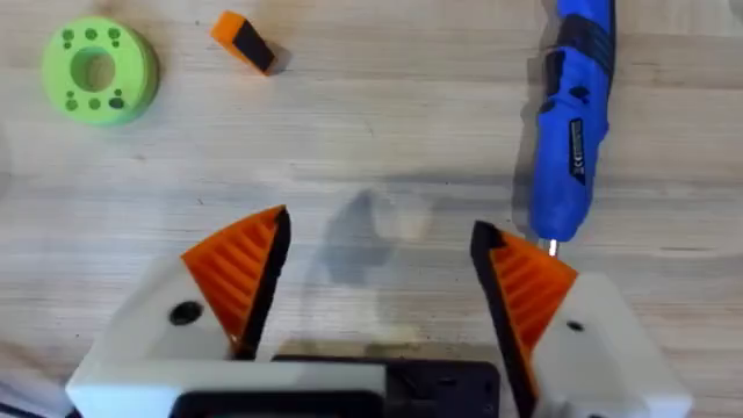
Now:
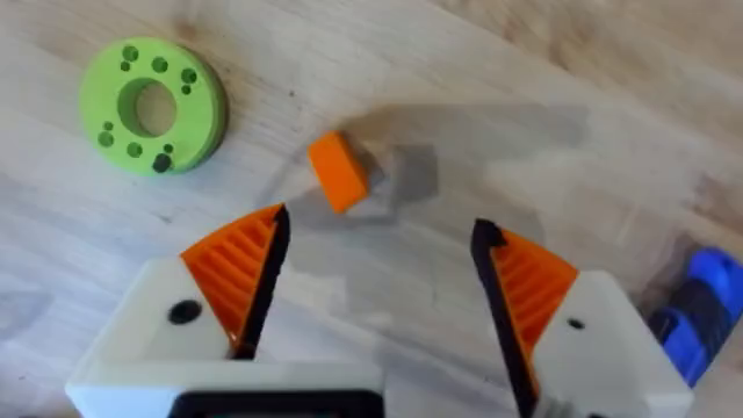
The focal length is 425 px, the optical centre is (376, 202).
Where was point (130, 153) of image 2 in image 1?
[92, 107]
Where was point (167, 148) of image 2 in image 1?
[117, 92]
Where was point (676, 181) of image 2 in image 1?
out of view
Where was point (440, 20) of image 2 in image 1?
out of view
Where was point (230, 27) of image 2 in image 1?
out of view
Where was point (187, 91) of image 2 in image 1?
[116, 44]
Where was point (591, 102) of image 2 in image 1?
out of view
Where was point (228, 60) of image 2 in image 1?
[142, 19]
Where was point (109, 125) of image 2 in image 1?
[71, 93]
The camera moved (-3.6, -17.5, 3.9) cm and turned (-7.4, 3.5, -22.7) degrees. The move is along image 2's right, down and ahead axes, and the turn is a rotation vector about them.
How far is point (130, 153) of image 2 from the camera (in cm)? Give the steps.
In image 1: (92, 107)
Lens distortion: small
Without the rotation = (92, 107) rotated by (7.4, -3.5, 22.7) degrees = (113, -77)
Parallax in y = -77 - 153 = -230 px
Pixels from centre = -77 - 202 = -279 px
Depth = (focal length * move down - pixels from centre * move ahead) / parallax = (425 * (-17.5) - (-279) * 3.9) / (-230) = (-7437.5 - (-1088.1)) / (-230) = -6349.4 / (-230) = 27.6 cm
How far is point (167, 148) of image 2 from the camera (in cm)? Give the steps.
In image 1: (117, 92)
Lens distortion: small
Without the rotation = (117, 92) rotated by (7.4, -3.5, 22.7) degrees = (145, -81)
Parallax in y = -81 - 148 = -229 px
Pixels from centre = -81 - 202 = -283 px
Depth = (focal length * move down - pixels from centre * move ahead) / parallax = (425 * (-17.5) - (-283) * 3.9) / (-229) = (-7437.5 - (-1103.7)) / (-229) = -6333.8 / (-229) = 27.7 cm
